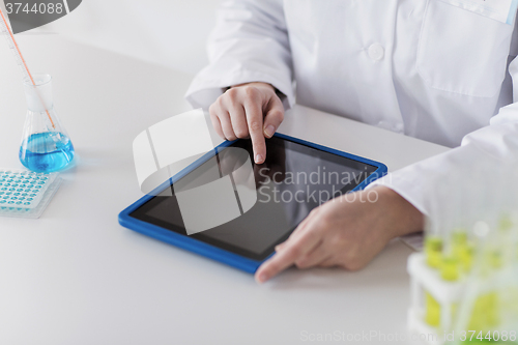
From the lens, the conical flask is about 90.5 centimetres away.
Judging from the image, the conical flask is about 11.7 centimetres long.
